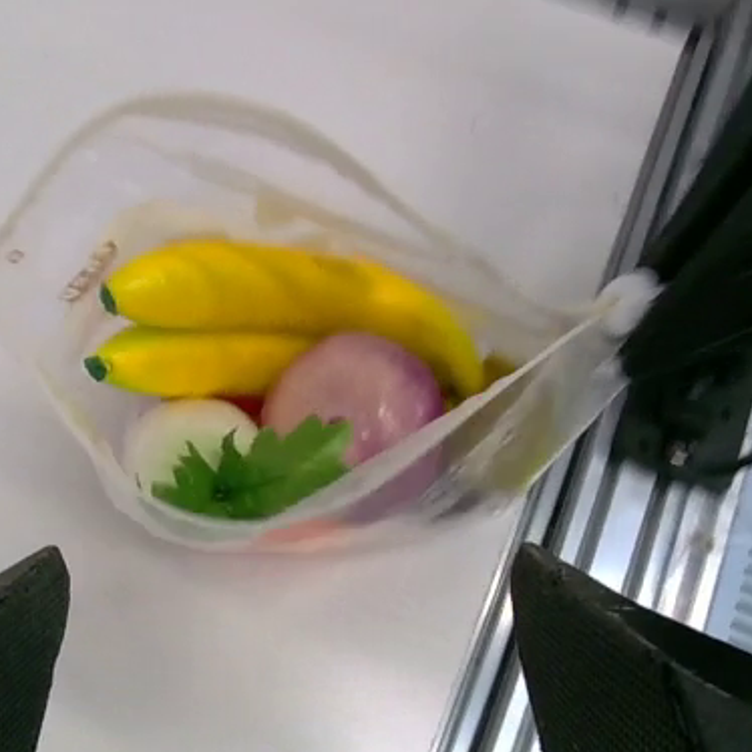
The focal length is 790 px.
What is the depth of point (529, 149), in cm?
53.5
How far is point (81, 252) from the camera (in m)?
0.495
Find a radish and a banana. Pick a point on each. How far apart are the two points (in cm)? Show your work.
Radish: pixel (157, 439), depth ~ 31.6 cm
Banana: pixel (157, 362), depth ~ 31.9 cm
Offset across the image ~ 3.1 cm
Depth offset = 31.9 - 31.6 = 0.3 cm
Straight-line distance = sqrt(offset across the image**2 + depth offset**2) = sqrt(3.1**2 + 0.3**2) = 3.1 cm
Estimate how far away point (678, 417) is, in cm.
45.8
